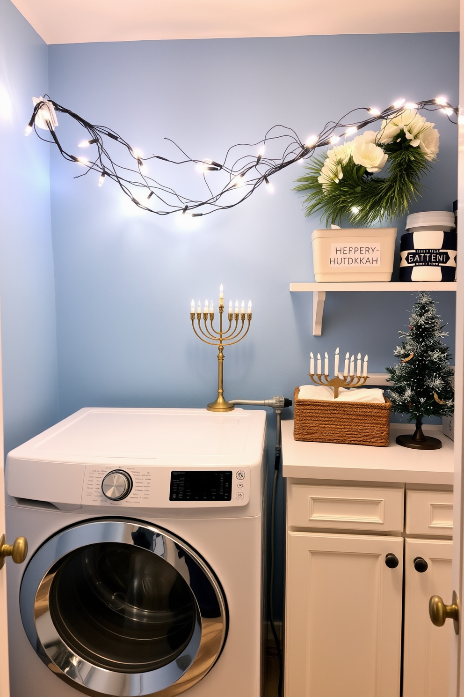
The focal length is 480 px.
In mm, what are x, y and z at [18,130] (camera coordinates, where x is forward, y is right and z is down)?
(1688, -751, -765)

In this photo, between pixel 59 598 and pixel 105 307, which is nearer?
pixel 59 598

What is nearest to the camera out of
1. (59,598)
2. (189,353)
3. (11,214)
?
(59,598)

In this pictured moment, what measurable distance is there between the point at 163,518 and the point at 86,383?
0.90 m

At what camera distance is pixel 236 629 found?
1.28 metres

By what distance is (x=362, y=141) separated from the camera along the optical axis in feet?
5.23

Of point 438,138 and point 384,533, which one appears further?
point 438,138

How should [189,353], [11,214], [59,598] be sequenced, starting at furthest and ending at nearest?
[189,353]
[11,214]
[59,598]

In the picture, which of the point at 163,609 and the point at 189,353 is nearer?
the point at 163,609

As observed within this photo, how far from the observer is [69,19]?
68.4 inches

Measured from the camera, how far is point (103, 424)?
5.45ft

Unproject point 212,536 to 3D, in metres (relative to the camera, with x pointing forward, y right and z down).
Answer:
(1.28, -0.05, 0.50)

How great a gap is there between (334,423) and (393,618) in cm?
59

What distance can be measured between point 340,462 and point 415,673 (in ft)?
2.10

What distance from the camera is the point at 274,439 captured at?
6.41 feet

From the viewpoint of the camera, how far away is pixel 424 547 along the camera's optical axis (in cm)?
138

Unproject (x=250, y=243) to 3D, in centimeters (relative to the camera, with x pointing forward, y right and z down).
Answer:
(190, 8, -41)

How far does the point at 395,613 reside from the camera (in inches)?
54.6

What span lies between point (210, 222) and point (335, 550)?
126 cm

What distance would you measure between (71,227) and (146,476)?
45.4 inches

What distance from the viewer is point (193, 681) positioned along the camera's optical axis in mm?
1292

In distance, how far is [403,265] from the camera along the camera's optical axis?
1.70 meters

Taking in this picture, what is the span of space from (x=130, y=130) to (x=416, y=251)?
119 centimetres
